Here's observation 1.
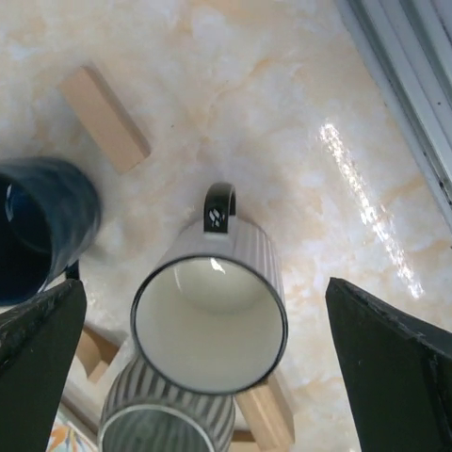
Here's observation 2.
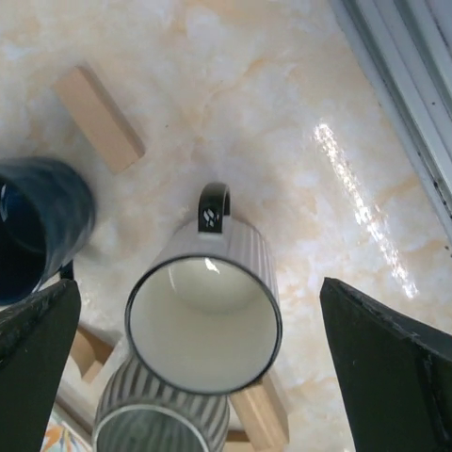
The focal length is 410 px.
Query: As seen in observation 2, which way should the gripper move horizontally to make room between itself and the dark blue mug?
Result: Right
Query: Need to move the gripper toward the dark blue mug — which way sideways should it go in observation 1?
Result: Left
